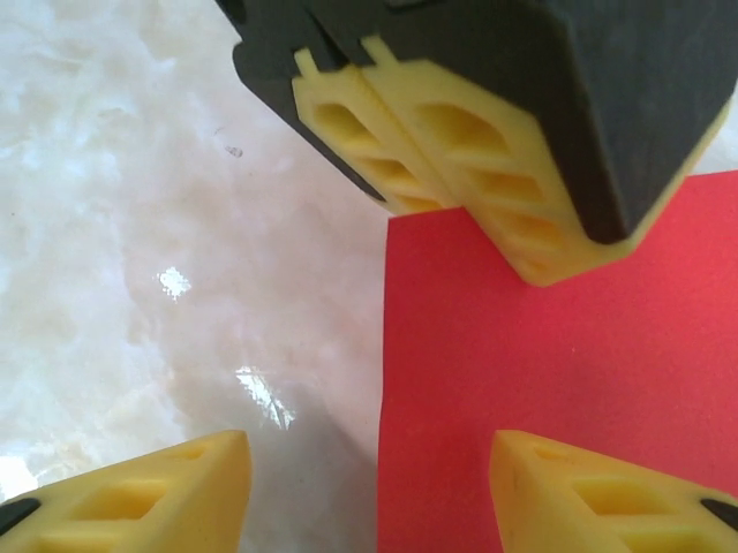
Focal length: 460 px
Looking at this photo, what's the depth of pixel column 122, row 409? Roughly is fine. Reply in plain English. About 0.12 metres from the camera.
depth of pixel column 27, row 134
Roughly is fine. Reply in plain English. About 0.14 metres from the camera.
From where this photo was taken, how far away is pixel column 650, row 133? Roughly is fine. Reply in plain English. About 0.05 metres from the camera.
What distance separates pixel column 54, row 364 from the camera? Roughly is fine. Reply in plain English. It's about 0.12 metres away.
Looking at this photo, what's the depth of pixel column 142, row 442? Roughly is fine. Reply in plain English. It's about 0.11 metres away.
